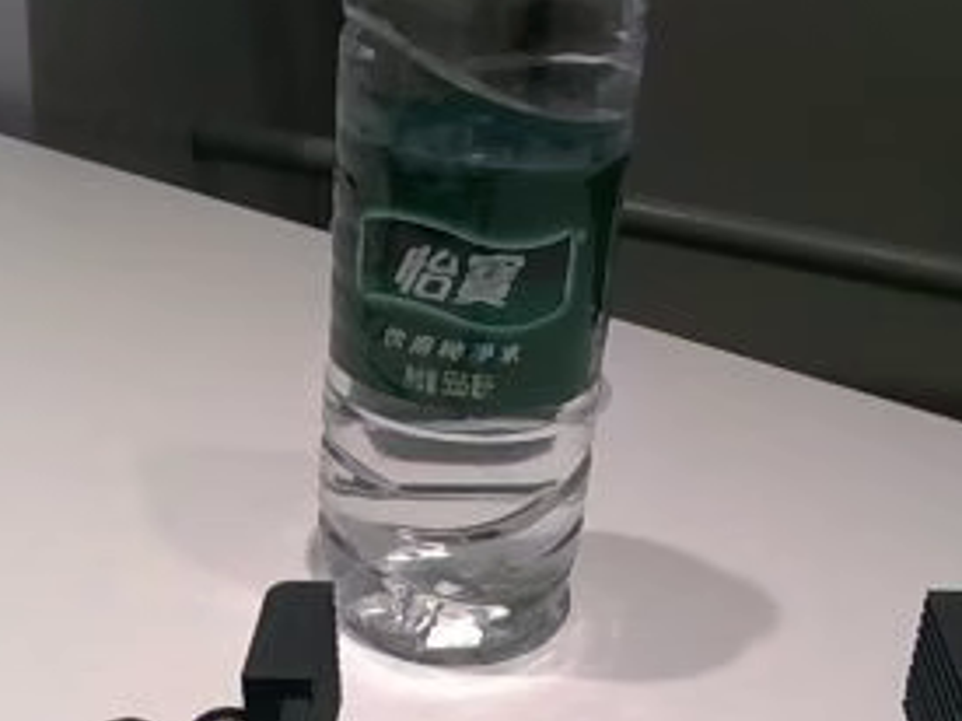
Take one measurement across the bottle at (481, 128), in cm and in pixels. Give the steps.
True span ≈ 5.6 cm
Opposite edges: (342, 118), (628, 140)
Span in pixels = sqrt((628 - 342)^2 + (140 - 118)^2) = 287 px
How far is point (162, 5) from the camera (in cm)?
73.8
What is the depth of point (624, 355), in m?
0.49
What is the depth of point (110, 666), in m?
0.31
